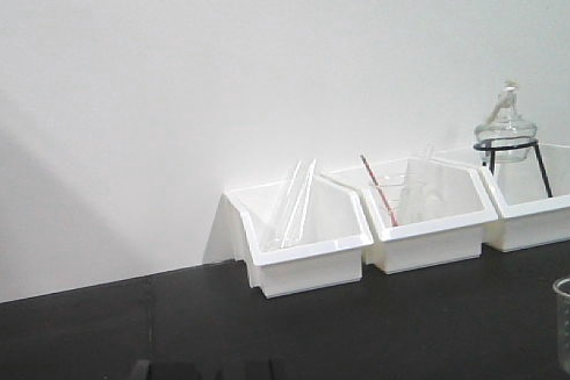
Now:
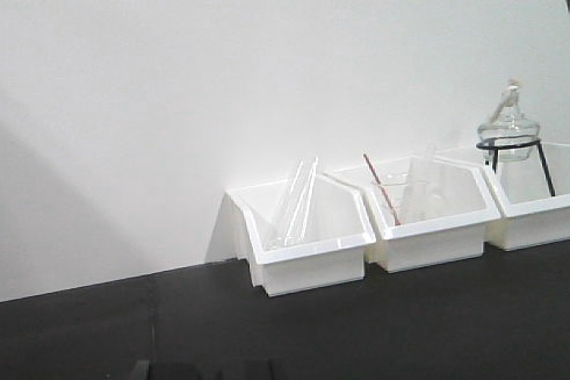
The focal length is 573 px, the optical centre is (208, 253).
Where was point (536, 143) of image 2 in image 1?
[533, 144]
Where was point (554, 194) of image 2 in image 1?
[551, 195]
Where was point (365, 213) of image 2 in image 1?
[362, 214]
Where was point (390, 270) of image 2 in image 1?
[388, 271]
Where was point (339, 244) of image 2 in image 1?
[336, 245]
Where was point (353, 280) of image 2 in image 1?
[351, 281]
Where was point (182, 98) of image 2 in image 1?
[180, 99]
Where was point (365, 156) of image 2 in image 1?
[362, 157]
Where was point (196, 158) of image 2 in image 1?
[194, 159]
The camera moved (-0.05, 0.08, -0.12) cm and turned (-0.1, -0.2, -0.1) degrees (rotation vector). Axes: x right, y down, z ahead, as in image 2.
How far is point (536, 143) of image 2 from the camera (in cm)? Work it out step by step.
Match in image 1: (533, 144)
Lens distortion: small
Corrected for the turn = (533, 144) rotated by (0.1, 0.2, 0.1) degrees = (536, 143)
Disparity in x = 536 − 536 = 0 px, too small to triangulate
Depth by eye ≈ 80.6 cm
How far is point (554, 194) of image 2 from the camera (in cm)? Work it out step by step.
Match in image 1: (551, 195)
Lens distortion: small
Corrected for the turn = (551, 195) rotated by (0.1, 0.2, 0.1) degrees = (554, 194)
Disparity in x = 554 − 554 = 0 px, too small to triangulate
Depth by eye ≈ 82.8 cm
